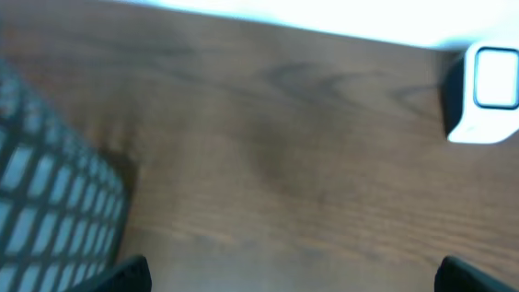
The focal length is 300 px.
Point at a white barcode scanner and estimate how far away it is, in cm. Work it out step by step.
Location: (485, 88)
Edges: (485, 41), (485, 143)
Size in the image = 143 - 41 = 102 px
Actual size ≈ 14.2 cm
Distance = focal length × actual size / size in the image = 300 × 14.2 / 102 = 41.8 cm
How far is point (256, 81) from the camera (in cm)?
45.5
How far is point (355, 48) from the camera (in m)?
0.488
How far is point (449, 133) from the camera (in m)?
0.441
